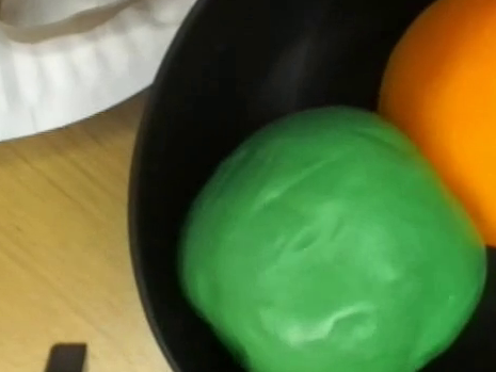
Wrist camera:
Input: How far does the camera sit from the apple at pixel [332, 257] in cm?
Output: 18.6 cm
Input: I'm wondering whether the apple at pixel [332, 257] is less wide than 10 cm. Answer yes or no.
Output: yes
